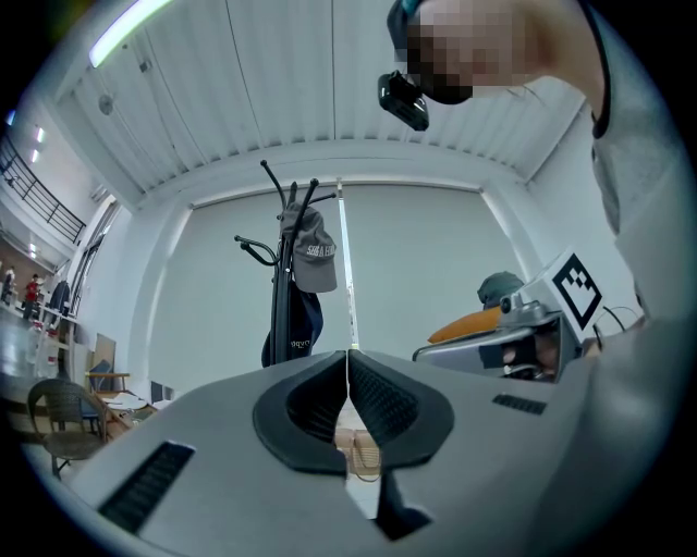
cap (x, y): [313, 251]
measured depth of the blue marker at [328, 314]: not found
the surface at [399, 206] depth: 1.39 m
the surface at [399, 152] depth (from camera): 1.34 m
